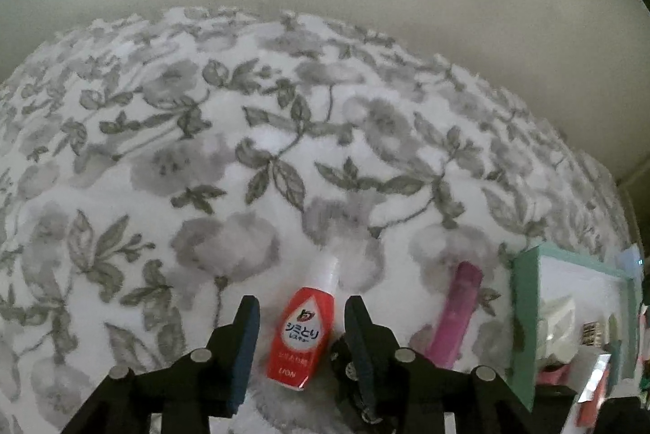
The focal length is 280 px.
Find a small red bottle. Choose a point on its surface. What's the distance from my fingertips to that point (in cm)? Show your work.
Where the fingertips would meet: pixel (299, 305), depth: about 13.1 cm
Small red bottle: pixel (307, 317), depth: about 13.6 cm
Forward = object depth - fingertip depth = 13.6 - 13.1 = 0.5 cm
Right of the fingertips: about 0.4 cm
Down from the fingertips: about 0.8 cm
Total distance = sqrt(forward^2 + right^2 + down^2) = sqrt(0.5^2 + 0.4^2 + 0.8^2) = 1.0 cm
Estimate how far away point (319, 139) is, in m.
0.203
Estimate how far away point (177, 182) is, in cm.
17.9
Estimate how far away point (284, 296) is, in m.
0.157
